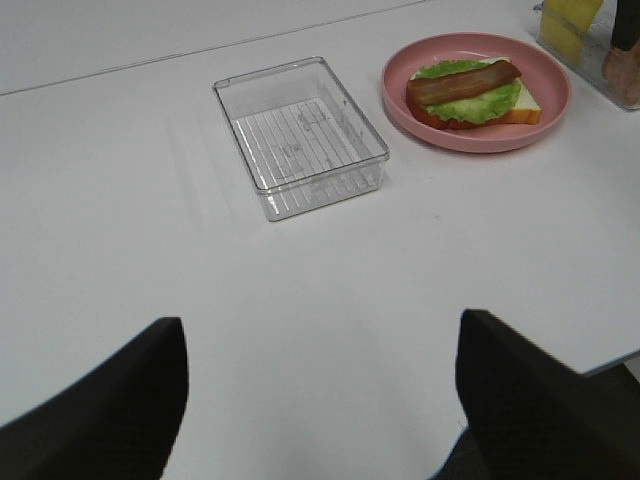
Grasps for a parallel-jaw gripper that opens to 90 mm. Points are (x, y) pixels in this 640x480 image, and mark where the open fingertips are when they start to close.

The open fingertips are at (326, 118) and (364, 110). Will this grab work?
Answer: Yes

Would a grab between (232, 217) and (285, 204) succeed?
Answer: No

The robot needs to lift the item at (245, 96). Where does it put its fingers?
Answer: [[326, 119], [365, 111]]

